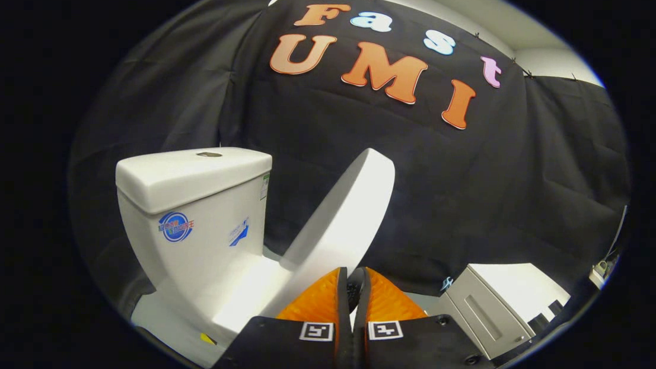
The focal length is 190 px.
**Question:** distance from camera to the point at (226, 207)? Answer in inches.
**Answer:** 12.5 in

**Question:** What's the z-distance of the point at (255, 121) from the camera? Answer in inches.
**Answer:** 44.8 in

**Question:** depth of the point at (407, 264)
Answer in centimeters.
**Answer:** 117.5 cm

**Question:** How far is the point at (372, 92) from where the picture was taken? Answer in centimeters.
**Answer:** 94.0 cm

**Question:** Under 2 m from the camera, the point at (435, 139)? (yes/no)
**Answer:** Yes

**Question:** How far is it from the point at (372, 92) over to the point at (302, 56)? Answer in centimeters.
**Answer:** 54.7 cm

